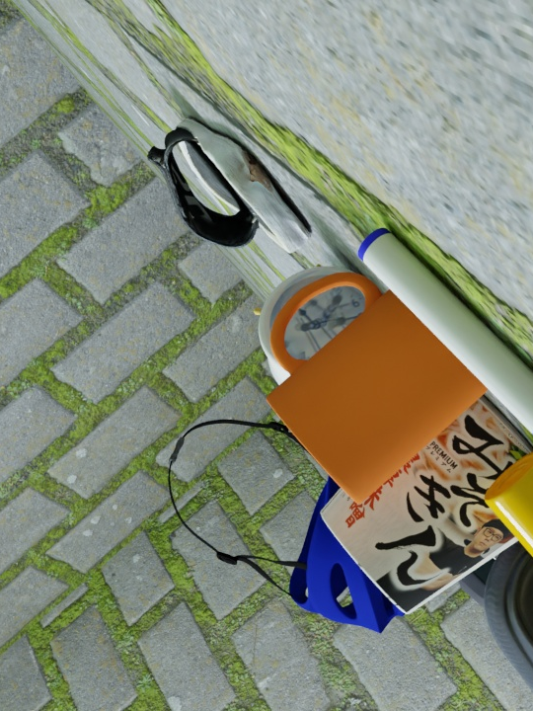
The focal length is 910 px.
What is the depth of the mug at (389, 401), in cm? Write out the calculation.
Edges: (287, 300), (424, 448)
Physical size parallel to the image plane ≈ 11.1 cm
Apparent size = √((424 - 287)² + (448 - 300)²) = 202 px
Distance from the camera = focal length · physical size / apparent size = 910 · 11.1 / 202 = 50.0 cm
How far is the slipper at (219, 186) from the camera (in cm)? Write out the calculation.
Edges: (181, 121), (295, 251)
Physical size parallel to the image plane ≈ 13.8 cm
Apparent size = √((295 - 181)² + (251 - 121)²) = 173 px
Distance from the camera = focal length · physical size / apparent size = 910 · 13.8 / 173 = 72.6 cm
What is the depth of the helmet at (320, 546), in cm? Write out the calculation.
Edges: (197, 423), (380, 632)
Physical size parallel to the image plane ≈ 23.1 cm
Apparent size = √((380 - 197)² + (632 - 423)²) = 278 px
Distance from the camera = focal length · physical size / apparent size = 910 · 23.1 / 278 = 75.6 cm
